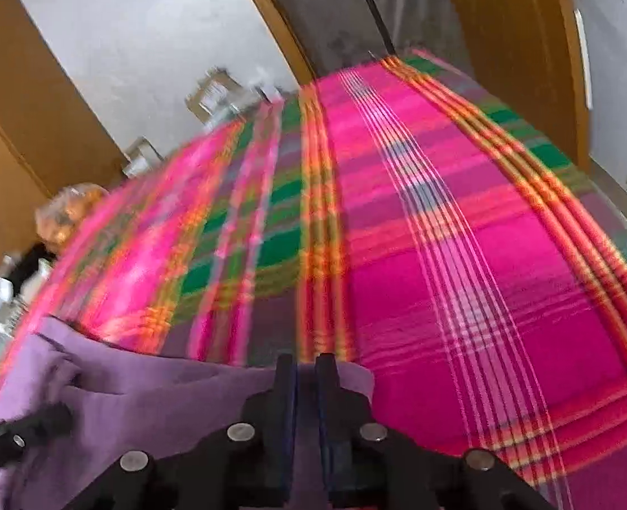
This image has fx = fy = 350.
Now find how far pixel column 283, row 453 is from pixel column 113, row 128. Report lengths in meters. 1.847 meters
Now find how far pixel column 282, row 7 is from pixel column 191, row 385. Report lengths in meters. 1.588 meters
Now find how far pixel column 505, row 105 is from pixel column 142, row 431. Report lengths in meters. 0.361 meters
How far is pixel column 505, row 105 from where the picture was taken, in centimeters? 26.0 centimeters
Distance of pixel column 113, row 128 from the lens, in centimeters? 146.0 centimeters
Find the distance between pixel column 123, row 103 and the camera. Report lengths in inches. 54.2 inches
